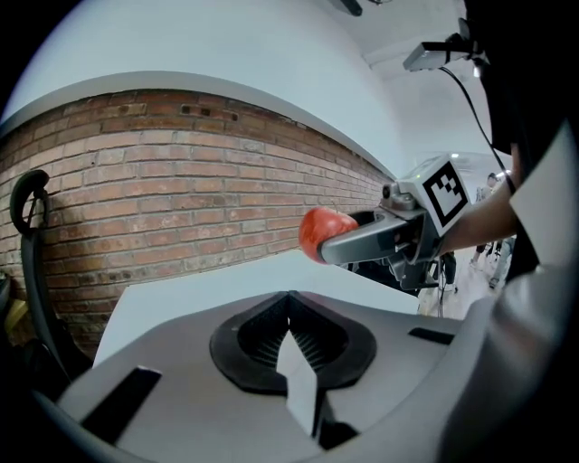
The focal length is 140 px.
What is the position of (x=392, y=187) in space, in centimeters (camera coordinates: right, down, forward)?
(13.5, -5.5, 14.9)

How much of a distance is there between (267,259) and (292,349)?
0.456 meters

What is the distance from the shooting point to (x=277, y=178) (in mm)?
631

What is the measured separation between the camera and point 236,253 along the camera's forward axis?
1.867 ft

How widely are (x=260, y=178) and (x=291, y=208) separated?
22.8cm

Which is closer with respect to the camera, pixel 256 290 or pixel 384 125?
pixel 256 290

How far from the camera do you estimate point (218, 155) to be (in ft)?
1.488

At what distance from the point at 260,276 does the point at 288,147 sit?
620 millimetres

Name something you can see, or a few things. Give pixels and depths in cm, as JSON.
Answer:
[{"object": "red apple", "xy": [318, 233], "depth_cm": 15.0}]

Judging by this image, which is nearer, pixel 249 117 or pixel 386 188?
pixel 386 188

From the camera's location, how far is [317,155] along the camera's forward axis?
0.770 m

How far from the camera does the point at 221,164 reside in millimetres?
467

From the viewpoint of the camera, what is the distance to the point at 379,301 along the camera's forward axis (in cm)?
33.2

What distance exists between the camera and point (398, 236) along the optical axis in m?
0.121

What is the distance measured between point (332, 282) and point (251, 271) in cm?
31.4

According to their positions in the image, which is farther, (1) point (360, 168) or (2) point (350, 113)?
(1) point (360, 168)

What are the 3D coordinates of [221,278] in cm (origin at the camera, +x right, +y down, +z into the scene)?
(-25.1, 18.4, 46.2)

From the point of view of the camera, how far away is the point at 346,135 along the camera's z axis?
0.700m
